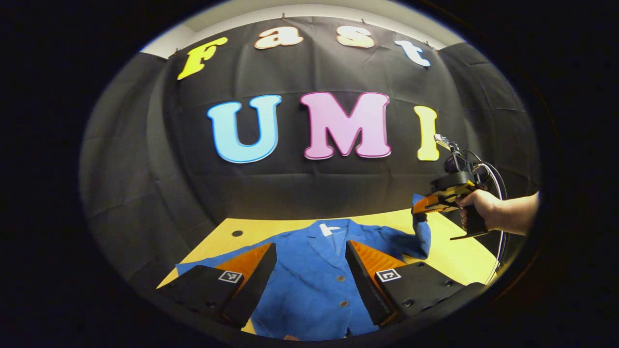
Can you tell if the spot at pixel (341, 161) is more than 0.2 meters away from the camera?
yes

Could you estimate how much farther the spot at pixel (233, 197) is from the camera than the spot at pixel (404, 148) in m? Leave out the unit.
0.120

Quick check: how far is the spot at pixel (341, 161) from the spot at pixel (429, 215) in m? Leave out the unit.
0.549

